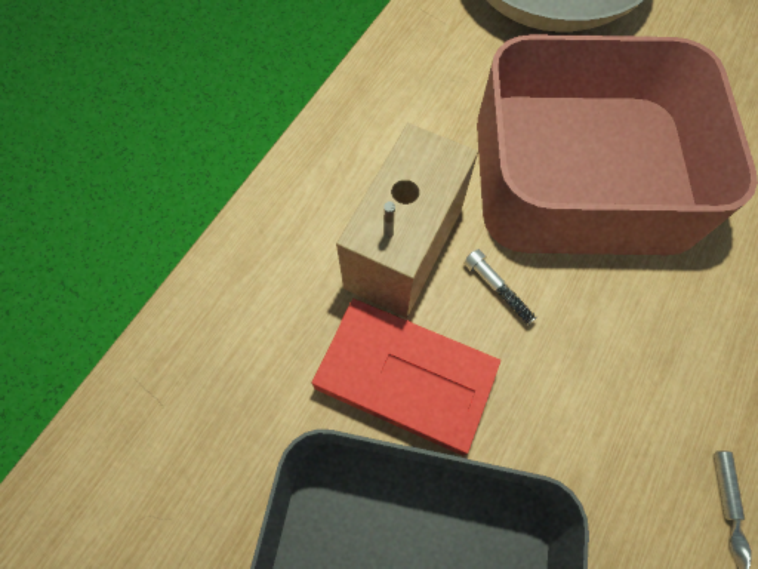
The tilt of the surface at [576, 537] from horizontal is 90 deg.
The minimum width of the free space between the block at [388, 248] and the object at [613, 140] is 15 mm.
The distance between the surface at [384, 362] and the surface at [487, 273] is 99 mm.
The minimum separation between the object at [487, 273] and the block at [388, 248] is 19 mm.
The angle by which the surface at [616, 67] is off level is 90 deg.
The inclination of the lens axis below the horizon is 68 deg.
